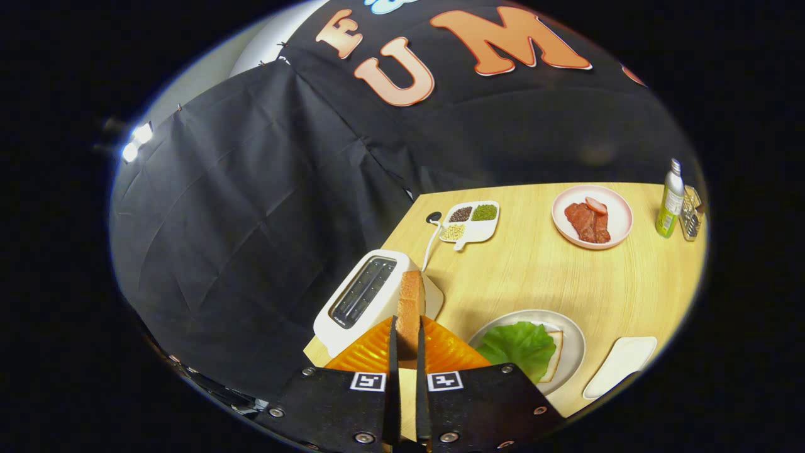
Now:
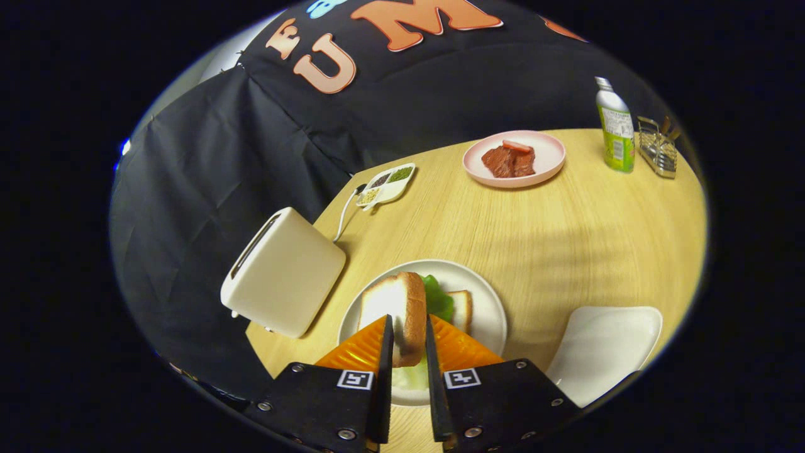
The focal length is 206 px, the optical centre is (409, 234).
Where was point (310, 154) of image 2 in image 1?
[367, 167]
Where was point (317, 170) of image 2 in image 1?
[374, 184]
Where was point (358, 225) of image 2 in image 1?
[445, 261]
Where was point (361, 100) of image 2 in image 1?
[434, 119]
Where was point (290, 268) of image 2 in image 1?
hidden
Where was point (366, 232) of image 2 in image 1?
[458, 271]
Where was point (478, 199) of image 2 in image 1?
[565, 254]
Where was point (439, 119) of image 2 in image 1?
[515, 153]
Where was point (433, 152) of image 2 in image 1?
[509, 189]
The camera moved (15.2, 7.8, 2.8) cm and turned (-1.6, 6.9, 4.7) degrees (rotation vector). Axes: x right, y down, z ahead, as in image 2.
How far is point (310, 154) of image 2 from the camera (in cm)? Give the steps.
Match in image 1: (367, 167)
Lens distortion: too large to triangulate
Estimated depth ≈ 88.5 cm
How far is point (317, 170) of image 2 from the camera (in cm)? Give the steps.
Match in image 1: (374, 184)
Lens distortion: too large to triangulate
Estimated depth ≈ 93.6 cm
